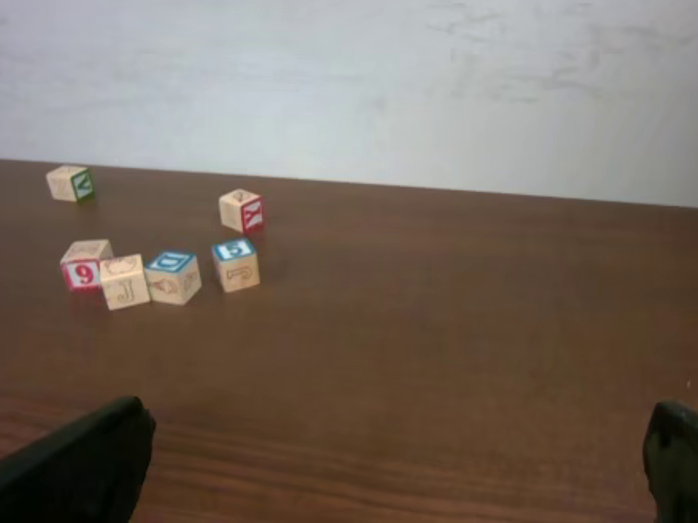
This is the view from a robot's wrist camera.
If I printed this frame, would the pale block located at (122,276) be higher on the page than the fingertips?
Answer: yes
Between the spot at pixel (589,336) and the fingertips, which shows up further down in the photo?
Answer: the fingertips
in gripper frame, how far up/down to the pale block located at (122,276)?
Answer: down: 12.1 cm
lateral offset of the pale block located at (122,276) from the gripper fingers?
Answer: left: 21.2 cm
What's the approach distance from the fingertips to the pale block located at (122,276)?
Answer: 27.2 cm
